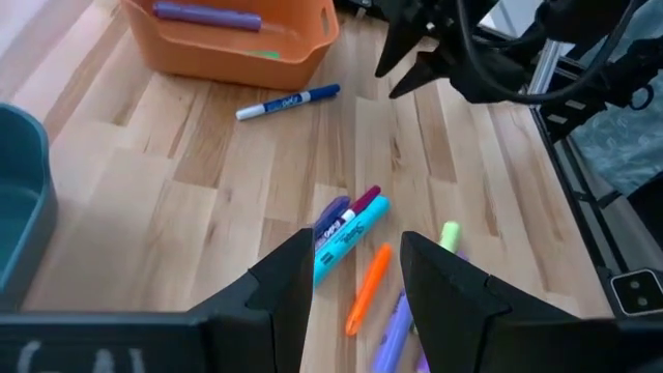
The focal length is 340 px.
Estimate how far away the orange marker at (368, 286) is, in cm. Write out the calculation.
Actual size ≈ 8.9 cm
Endpoints: (347, 334), (388, 245)
Size in the image = √((388 - 347)² + (334 - 245)²) = 98 px
Distance = focal length × actual size / size in the image = 340 × 8.9 / 98 = 30.9 cm
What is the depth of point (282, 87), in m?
0.377
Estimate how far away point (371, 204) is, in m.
0.329
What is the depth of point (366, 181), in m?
0.361
